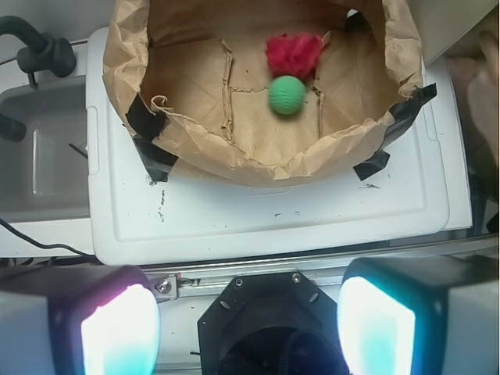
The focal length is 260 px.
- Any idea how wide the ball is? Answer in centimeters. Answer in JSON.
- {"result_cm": 4.0}
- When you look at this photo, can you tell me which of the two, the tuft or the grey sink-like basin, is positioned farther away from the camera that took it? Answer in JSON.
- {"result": "grey sink-like basin"}
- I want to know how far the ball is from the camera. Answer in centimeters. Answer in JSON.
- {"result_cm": 26.9}
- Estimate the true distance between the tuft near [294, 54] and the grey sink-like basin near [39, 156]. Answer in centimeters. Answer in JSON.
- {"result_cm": 33.0}
